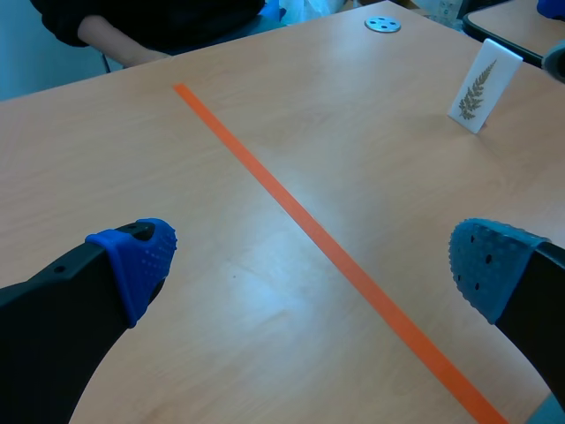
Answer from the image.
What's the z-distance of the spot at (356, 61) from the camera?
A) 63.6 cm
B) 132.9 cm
A) 63.6 cm
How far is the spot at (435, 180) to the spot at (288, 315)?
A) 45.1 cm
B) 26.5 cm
B) 26.5 cm
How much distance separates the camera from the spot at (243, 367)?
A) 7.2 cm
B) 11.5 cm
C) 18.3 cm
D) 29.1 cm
D) 29.1 cm
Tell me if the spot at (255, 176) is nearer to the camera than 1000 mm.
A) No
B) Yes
B) Yes
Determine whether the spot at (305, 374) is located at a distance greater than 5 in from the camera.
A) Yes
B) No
A) Yes
